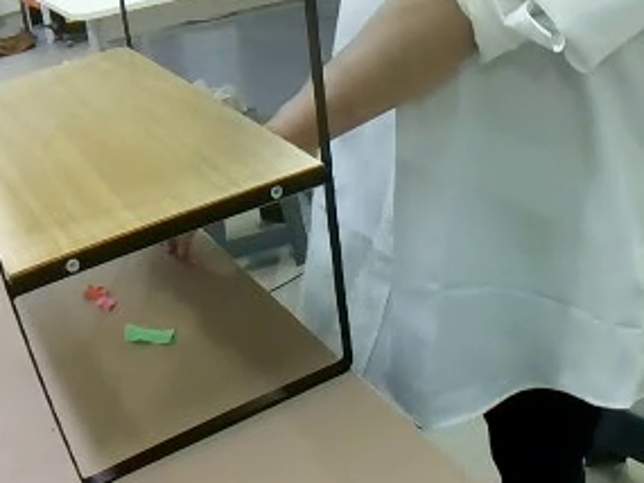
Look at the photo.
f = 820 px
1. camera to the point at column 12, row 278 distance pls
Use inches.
16.7in
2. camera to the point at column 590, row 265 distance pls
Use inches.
24.2in
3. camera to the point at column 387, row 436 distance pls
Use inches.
20.6in
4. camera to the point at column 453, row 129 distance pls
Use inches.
23.5in
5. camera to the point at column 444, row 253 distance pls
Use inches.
25.4in
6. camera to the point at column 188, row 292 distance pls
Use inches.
27.8in
